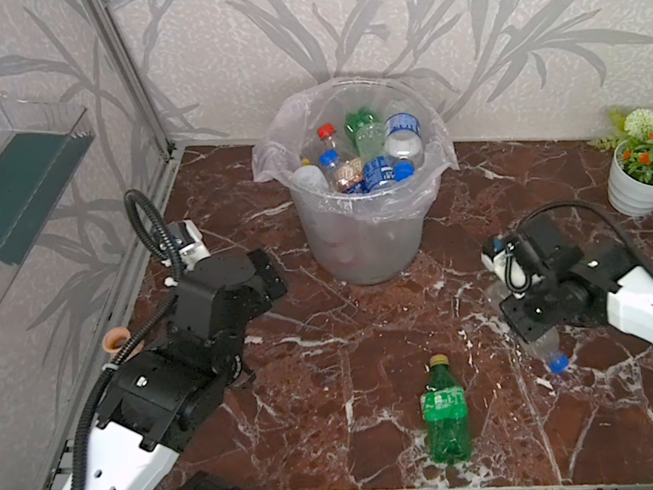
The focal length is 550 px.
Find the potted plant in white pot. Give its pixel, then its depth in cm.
(649, 163), 98.9 cm
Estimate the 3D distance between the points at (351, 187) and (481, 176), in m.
0.386
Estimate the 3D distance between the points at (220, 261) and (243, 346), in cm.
9.4
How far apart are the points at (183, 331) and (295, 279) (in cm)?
50.1
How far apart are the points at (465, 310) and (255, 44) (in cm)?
64.3
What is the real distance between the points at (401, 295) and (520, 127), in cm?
49.6
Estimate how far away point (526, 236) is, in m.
0.671
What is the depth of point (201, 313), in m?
0.504
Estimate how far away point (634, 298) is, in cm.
54.9
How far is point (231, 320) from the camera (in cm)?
53.4
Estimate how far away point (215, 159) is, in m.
1.216
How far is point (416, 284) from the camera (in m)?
1.010
